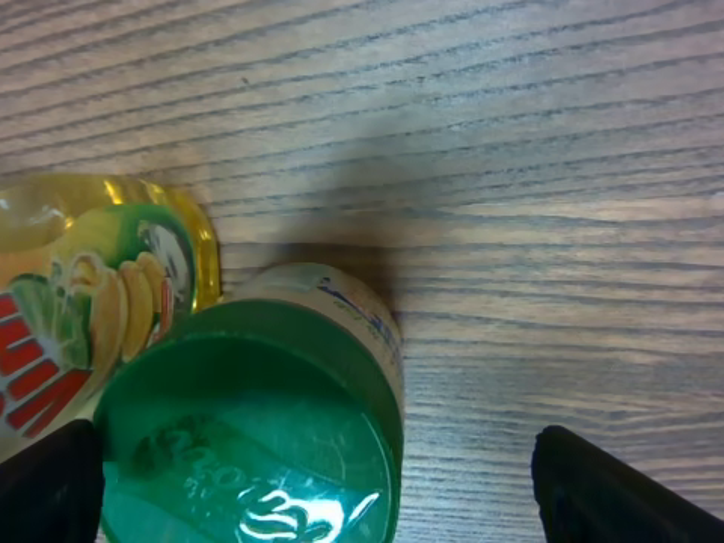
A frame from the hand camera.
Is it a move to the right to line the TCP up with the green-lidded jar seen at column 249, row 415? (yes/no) No.
